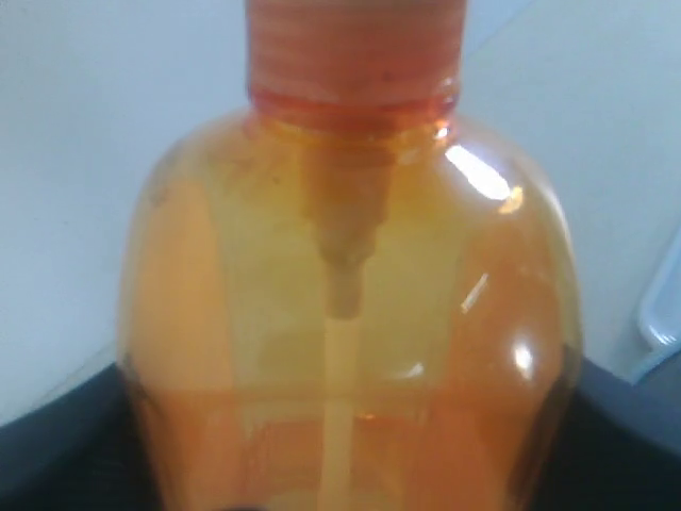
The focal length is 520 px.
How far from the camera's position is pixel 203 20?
0.41m

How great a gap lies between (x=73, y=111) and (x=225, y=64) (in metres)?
0.12

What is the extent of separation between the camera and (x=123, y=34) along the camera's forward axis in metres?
0.37

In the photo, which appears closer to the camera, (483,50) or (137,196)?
(137,196)

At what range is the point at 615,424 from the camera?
7.7 cm

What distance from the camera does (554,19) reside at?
0.68 metres

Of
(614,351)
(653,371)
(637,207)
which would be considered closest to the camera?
(653,371)

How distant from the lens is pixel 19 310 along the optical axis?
378 mm

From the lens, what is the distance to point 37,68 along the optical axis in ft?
1.11

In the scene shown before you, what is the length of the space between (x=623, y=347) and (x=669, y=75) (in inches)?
13.29

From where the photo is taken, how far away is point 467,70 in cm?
64.3

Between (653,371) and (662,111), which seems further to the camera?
(662,111)

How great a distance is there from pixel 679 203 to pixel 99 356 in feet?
1.53

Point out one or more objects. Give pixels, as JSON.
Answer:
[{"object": "bottle", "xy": [351, 320]}]

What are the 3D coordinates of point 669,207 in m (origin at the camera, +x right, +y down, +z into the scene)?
(0.245, -0.018, 0.392)

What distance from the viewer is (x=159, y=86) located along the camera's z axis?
400 millimetres

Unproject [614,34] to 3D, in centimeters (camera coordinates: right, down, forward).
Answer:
(31.8, -22.7, 61.0)

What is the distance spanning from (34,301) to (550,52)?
0.58 meters
